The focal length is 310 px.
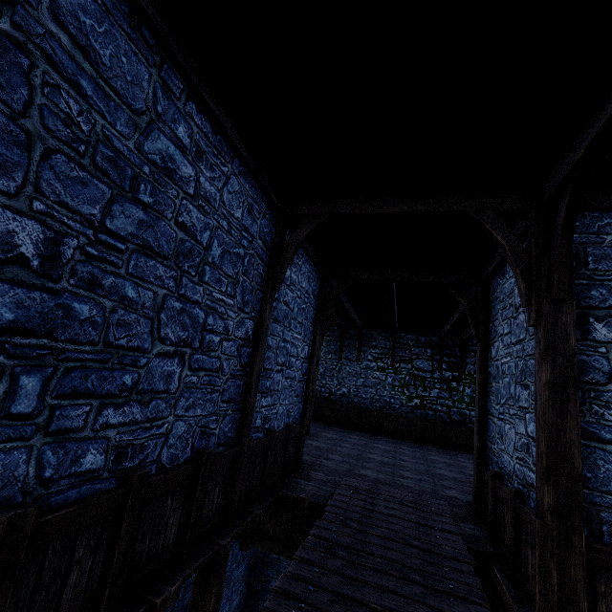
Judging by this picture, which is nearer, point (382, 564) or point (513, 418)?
point (382, 564)

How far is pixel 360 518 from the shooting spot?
15.2 ft

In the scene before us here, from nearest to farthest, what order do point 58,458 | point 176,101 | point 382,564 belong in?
point 58,458 < point 176,101 < point 382,564

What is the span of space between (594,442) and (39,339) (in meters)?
5.25

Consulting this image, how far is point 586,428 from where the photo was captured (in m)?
3.42

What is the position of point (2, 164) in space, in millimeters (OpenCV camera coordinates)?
(-1718, -798, 1731)

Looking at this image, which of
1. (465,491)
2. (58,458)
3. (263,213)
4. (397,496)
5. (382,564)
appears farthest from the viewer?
(465,491)

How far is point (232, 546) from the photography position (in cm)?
666

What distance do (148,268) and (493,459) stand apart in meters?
6.51

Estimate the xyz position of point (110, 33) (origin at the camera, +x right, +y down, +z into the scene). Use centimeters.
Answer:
(-145, -201, 226)

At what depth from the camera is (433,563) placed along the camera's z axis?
147 inches

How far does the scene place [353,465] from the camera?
326 inches

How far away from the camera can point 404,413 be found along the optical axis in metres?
14.7

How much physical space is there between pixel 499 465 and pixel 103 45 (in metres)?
7.40

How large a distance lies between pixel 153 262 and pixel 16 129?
123 centimetres

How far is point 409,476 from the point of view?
8.03 meters

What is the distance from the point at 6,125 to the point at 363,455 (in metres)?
10.3

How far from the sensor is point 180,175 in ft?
9.95

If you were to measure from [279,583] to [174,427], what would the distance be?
1.82 metres

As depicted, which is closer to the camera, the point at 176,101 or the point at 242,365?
the point at 176,101

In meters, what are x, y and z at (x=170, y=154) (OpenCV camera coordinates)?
(-1.28, -1.43, 2.90)

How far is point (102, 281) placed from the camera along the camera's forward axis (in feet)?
7.72

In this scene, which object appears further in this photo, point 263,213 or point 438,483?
point 438,483
